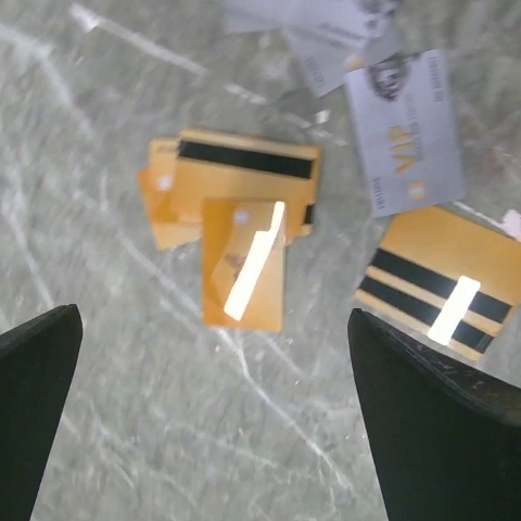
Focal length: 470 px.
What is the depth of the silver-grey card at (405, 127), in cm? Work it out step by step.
Actual size: about 8.7 cm
Opposite edges: (392, 56), (420, 206)
Apparent size = sqrt((420 - 392)^2 + (206 - 56)^2) = 153 px
Distance = focal length * actual size / apparent size = 470 * 8.7 / 153 = 26.7 cm
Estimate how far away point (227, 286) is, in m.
0.31
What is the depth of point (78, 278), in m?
0.34
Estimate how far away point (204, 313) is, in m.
0.32
